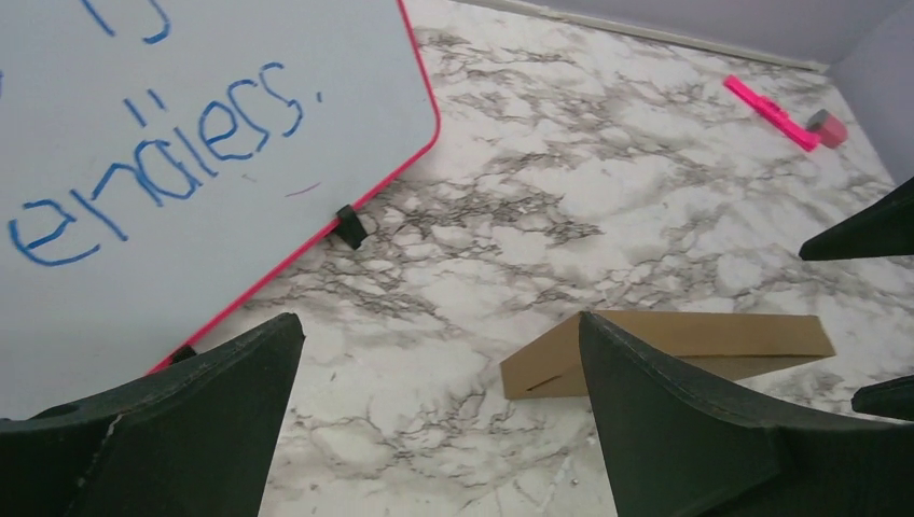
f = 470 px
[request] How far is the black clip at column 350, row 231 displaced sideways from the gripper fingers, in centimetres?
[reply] 7.9 cm to the left.
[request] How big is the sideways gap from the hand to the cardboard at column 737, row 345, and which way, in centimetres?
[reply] 18.7 cm to the right.
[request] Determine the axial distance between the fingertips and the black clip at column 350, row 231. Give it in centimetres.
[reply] ~17.9 cm.
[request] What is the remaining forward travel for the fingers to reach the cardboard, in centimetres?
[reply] ~7.0 cm.
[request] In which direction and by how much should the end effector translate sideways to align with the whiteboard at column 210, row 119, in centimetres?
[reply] 14.6 cm to the left.
